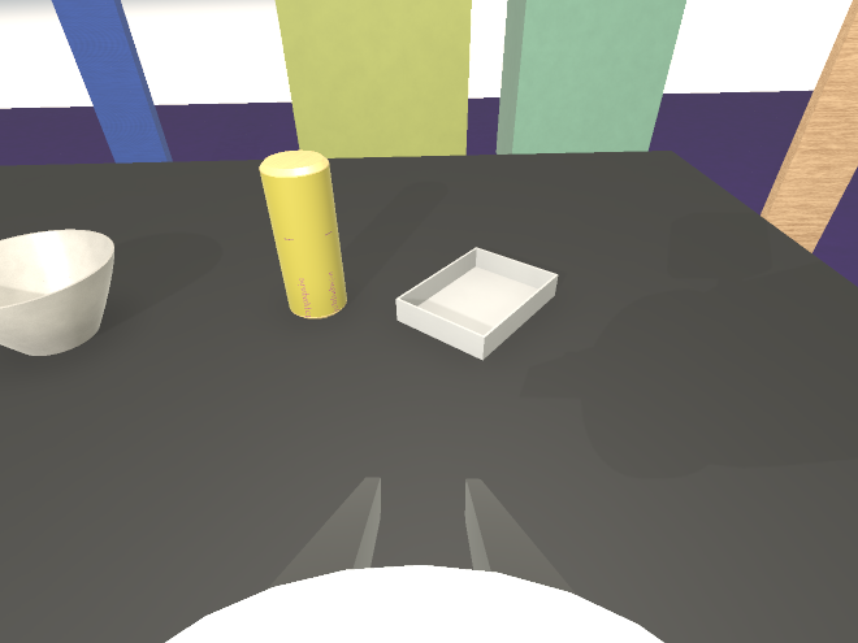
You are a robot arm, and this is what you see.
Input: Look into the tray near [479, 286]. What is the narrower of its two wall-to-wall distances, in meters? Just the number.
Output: 0.087
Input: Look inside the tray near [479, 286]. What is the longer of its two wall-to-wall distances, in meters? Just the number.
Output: 0.119
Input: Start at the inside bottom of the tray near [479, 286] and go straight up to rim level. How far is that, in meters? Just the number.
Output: 0.020
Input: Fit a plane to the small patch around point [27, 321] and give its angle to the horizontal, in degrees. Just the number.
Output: 63
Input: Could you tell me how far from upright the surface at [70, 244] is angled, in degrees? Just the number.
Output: 24
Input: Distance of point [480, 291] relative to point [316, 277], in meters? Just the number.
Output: 0.156
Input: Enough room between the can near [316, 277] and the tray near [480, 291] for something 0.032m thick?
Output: yes
